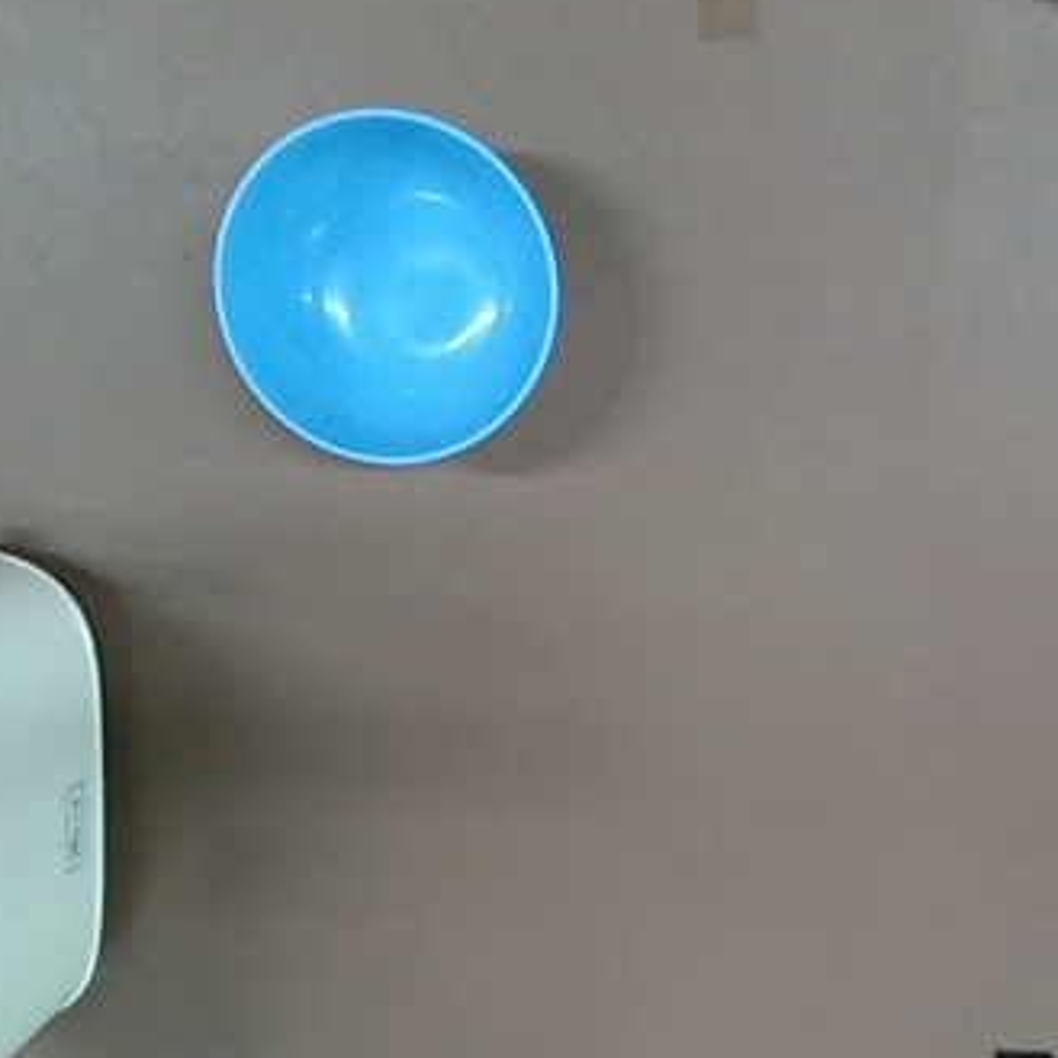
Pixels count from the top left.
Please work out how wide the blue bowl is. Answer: approximately 13.4 cm
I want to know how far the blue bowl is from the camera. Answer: approximately 52.9 cm
